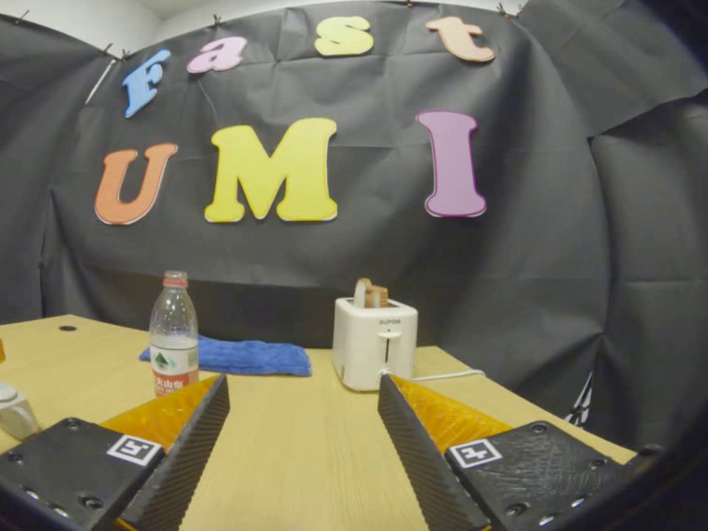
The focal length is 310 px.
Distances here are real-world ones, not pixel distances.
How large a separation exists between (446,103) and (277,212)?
0.587 meters

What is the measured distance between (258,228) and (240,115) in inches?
15.96

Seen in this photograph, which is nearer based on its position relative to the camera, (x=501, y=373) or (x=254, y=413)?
(x=254, y=413)

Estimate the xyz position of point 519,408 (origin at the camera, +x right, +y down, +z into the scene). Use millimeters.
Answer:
(284, 258, 399)

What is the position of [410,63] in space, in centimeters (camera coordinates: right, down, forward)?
(20.4, -69.0, 73.7)

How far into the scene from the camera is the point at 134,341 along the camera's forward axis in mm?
602

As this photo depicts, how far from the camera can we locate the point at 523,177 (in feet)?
2.330

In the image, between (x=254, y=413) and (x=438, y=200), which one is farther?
(x=438, y=200)

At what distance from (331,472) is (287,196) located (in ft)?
2.256

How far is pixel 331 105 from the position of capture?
0.753m

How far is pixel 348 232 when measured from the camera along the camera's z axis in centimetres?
74.3

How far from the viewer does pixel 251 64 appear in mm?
764

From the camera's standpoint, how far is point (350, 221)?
74.4 centimetres

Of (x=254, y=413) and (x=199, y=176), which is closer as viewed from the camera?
(x=254, y=413)

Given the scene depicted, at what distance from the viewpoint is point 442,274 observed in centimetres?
73.8

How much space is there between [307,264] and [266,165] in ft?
1.053

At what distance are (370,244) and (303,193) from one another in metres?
0.222

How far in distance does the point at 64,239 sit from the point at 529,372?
1.589m

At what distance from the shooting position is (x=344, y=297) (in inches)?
29.46

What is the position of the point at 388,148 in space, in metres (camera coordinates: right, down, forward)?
(0.098, -0.342, 0.744)

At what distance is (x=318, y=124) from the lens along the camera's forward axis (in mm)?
751
